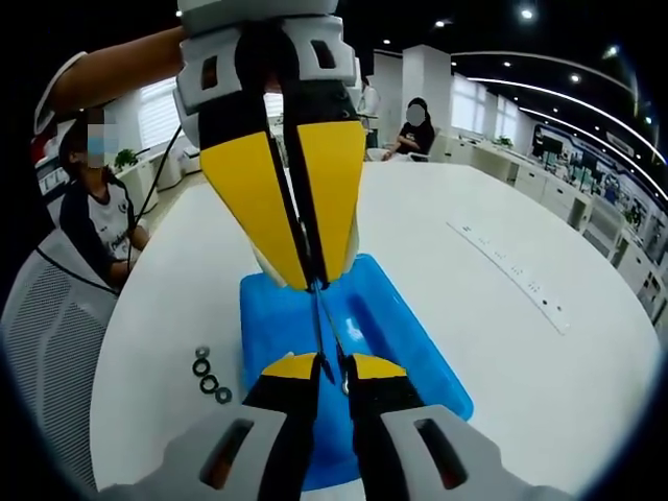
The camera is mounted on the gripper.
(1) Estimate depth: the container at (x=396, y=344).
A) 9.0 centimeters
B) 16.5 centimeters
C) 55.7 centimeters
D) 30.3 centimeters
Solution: B
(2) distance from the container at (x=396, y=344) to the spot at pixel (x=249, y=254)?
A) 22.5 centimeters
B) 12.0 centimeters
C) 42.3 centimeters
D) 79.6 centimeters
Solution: A
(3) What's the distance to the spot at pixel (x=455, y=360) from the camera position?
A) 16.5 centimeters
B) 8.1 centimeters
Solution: A
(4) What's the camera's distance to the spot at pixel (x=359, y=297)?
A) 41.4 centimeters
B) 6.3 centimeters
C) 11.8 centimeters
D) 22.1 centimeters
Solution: D
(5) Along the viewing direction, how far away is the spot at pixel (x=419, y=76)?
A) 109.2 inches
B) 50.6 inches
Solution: A
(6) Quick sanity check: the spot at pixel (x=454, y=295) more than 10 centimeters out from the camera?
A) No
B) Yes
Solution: B
